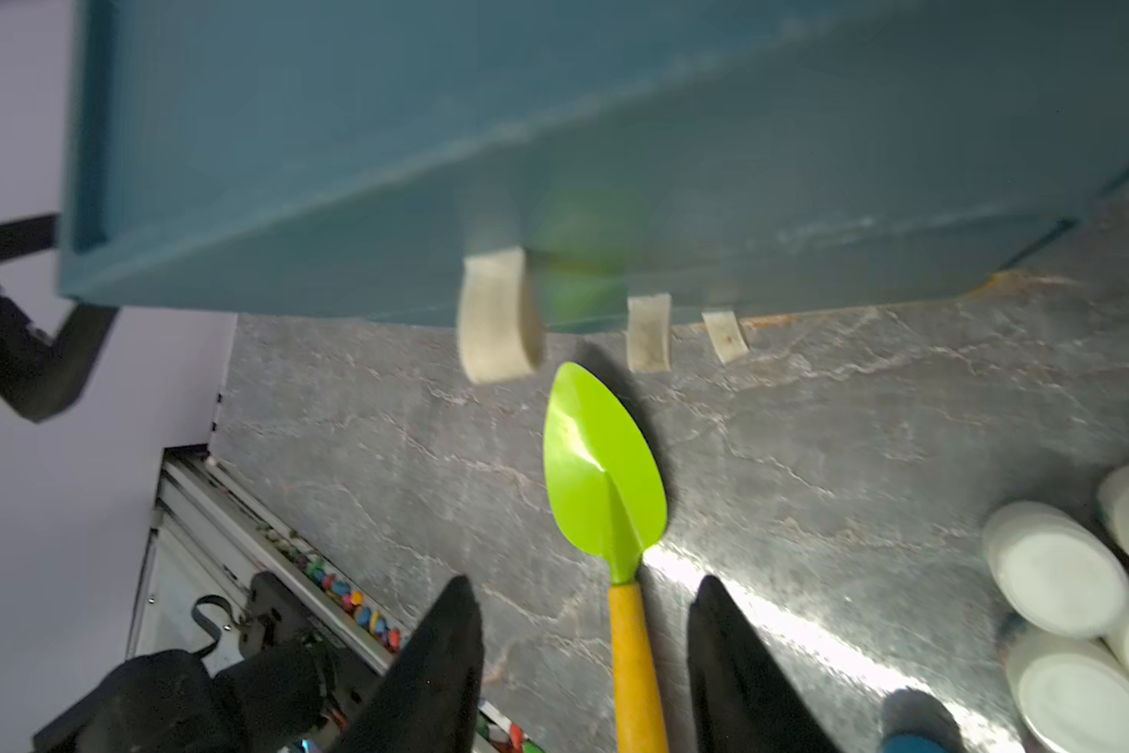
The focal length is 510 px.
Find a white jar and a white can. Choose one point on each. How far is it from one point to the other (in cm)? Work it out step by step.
White jar: at (1060, 579), depth ≈ 17.0 cm
White can: at (1086, 712), depth ≈ 16.5 cm
Difference across the image ≈ 3.8 cm
Depth difference = 17.0 - 16.5 = 0.5 cm
Total distance = √(difference across the image² + depth difference²) = √(3.8² + 0.5²) = 3.8 cm
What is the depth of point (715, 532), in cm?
25.5
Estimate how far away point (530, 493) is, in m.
0.310
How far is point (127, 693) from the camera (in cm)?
29.6
